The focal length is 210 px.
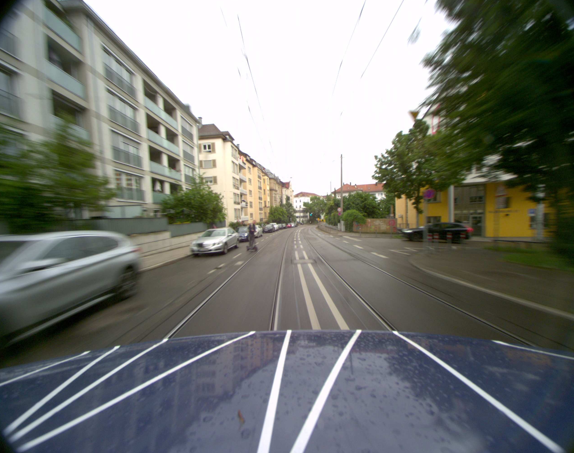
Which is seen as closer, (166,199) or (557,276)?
(557,276)

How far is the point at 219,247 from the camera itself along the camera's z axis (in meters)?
11.0

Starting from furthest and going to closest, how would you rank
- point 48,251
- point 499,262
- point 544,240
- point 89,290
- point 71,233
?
1. point 499,262
2. point 71,233
3. point 544,240
4. point 89,290
5. point 48,251

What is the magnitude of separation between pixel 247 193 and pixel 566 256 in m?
42.5

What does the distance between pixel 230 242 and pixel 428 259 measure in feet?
34.1

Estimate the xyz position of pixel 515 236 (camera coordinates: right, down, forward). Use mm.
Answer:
(24399, 1089, 21676)

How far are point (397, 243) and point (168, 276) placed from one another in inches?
638

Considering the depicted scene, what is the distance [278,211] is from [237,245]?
48.8 m

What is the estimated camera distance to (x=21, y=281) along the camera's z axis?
9.11ft

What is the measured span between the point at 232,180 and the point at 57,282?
111 feet

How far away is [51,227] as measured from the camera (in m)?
7.90

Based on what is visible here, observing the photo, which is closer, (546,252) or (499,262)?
(546,252)

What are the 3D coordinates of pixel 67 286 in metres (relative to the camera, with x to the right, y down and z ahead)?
(-3.51, 0.97, 3.34)

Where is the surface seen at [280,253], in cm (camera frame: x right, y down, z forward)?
(-35, 153, 1152)

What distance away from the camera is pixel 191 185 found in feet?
73.3

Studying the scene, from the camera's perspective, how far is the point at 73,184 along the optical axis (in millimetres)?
8490

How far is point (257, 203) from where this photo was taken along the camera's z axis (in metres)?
53.5

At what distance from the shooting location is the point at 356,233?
81.1ft

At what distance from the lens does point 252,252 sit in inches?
492

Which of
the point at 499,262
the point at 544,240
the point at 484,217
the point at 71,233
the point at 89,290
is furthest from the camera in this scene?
the point at 484,217

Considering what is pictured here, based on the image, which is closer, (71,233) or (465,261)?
(71,233)

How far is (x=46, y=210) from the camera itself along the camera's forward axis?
27.0 ft

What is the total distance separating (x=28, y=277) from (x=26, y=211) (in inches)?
295
